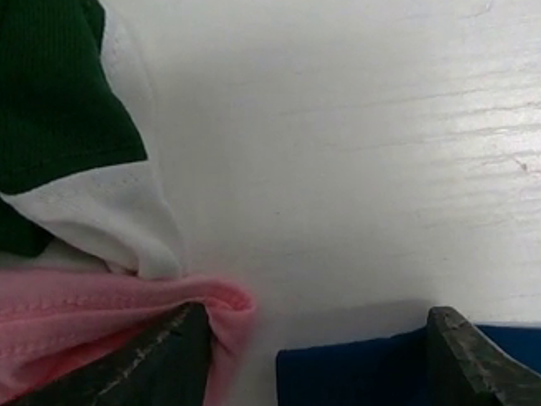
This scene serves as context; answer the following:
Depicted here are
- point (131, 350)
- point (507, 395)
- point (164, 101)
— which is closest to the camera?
point (507, 395)

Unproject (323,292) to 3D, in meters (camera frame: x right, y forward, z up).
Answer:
(0.013, 0.152, -0.021)

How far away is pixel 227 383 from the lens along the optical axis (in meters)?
0.157

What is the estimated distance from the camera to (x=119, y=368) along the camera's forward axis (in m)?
0.105

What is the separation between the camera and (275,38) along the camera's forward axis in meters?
0.151

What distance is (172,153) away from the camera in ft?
0.512

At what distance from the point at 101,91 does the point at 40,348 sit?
0.050 m

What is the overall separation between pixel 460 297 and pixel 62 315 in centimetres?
8.7

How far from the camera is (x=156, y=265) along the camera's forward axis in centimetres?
13.4

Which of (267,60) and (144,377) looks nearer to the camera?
(144,377)

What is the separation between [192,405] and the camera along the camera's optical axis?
0.138 m

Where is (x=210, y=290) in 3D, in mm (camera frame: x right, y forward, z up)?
(-14, 152, -20)

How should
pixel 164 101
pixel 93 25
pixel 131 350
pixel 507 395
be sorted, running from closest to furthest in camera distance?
pixel 507 395 → pixel 131 350 → pixel 93 25 → pixel 164 101

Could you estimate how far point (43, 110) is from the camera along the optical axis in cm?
11.8

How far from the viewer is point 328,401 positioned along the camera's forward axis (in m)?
0.153

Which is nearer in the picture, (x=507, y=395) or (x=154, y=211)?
(x=507, y=395)

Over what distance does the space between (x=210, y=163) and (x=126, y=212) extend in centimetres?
3.7

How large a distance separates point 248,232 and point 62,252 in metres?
0.043

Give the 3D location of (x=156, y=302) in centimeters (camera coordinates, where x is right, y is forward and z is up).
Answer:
(-2.4, 14.1, -2.1)

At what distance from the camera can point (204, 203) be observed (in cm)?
15.6

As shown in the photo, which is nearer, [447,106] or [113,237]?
[113,237]

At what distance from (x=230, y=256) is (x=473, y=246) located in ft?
0.187
